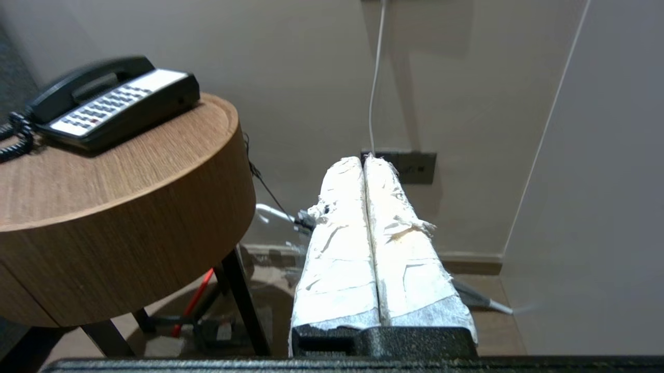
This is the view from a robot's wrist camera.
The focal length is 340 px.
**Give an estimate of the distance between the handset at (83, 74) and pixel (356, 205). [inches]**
About 23.3 inches

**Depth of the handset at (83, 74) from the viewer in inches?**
About 19.8 inches

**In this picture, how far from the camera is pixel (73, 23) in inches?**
About 26.2 inches

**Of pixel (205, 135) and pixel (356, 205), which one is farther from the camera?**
Pixel (205, 135)

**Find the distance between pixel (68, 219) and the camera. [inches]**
About 12.8 inches

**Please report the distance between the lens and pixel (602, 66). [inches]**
About 20.3 inches

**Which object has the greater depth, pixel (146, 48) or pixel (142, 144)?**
Pixel (146, 48)

